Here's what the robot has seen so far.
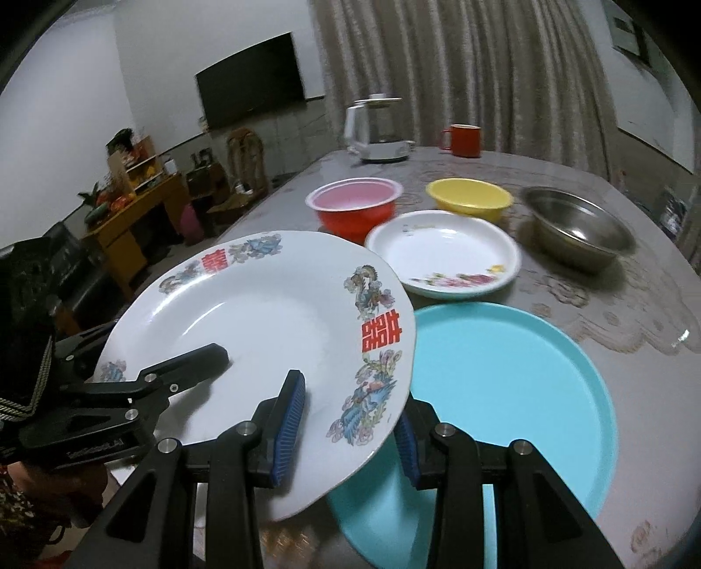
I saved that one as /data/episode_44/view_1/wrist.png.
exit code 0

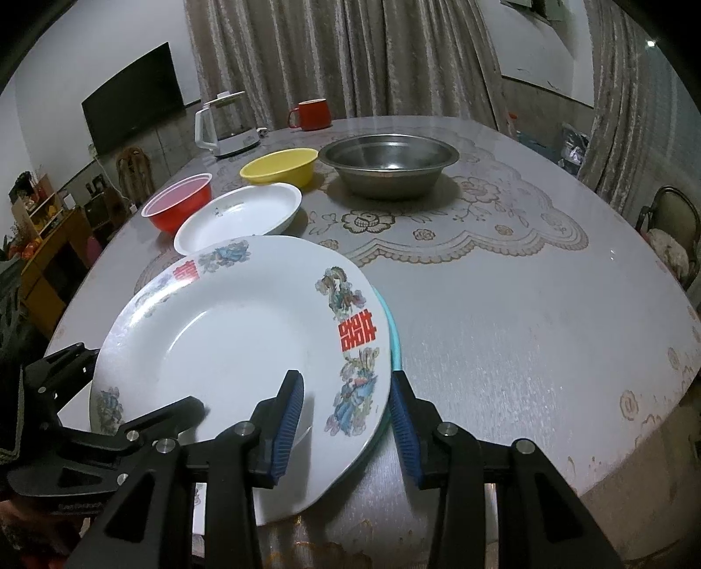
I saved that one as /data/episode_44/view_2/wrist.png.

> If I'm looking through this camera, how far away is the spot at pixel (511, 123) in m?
~1.22 meters.
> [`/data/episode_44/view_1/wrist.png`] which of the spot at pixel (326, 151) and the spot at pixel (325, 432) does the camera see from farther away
The spot at pixel (326, 151).
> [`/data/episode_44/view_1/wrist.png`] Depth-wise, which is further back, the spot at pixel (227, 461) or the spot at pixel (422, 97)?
The spot at pixel (422, 97).
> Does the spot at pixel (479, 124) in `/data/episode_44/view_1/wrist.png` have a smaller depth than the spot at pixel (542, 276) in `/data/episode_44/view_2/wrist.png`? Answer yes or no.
No.
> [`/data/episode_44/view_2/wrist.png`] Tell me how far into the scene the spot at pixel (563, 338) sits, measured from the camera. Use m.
~0.15 meters.
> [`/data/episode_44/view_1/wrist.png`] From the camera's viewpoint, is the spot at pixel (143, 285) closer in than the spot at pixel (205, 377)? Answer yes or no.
No.
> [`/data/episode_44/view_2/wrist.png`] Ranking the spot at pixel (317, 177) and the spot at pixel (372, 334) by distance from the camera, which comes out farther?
The spot at pixel (317, 177).
